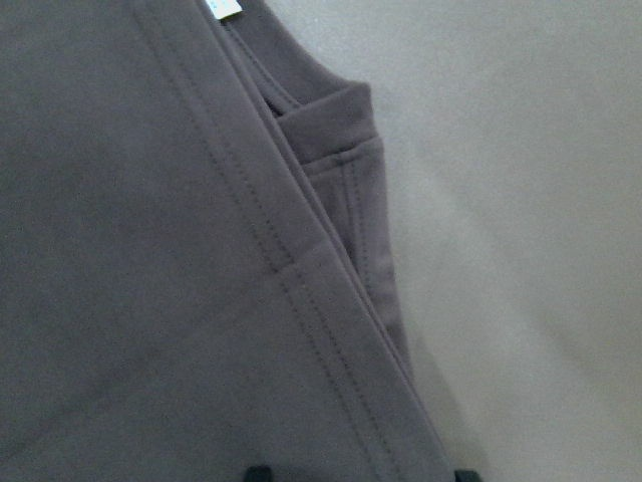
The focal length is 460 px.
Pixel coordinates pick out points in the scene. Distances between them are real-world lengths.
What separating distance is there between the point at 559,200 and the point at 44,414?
17.8 cm

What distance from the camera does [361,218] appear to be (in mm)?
150

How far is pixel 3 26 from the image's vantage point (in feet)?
0.501

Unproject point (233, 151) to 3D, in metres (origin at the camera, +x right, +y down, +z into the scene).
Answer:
(-0.029, -0.028, 0.149)

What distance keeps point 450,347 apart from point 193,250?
0.288 ft

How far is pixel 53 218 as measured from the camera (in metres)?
0.149

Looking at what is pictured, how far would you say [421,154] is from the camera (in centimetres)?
15.4

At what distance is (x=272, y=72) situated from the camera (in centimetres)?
15.4

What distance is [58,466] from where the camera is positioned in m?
0.142

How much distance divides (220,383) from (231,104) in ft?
0.289

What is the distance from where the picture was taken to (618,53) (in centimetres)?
15.7

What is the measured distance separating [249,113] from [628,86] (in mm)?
127

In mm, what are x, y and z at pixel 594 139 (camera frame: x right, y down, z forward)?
(90, -33, 154)

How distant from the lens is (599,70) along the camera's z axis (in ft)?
0.512

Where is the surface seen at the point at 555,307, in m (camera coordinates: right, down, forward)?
(0.075, 0.022, 0.149)

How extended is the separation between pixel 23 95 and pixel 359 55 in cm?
11.2

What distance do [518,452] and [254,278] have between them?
99 mm

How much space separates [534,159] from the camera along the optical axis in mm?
153
